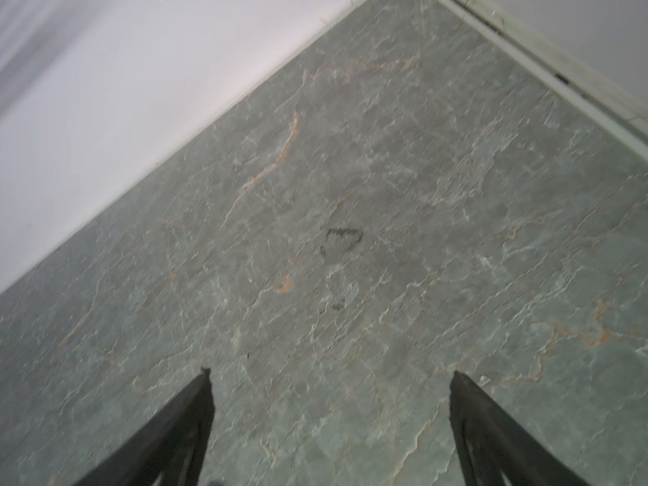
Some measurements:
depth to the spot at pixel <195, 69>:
41.4cm
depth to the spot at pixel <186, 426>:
8.4cm
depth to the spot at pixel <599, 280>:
18.9cm
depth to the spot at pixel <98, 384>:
37.3cm
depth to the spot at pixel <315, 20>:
41.5cm
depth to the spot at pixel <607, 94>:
21.3cm
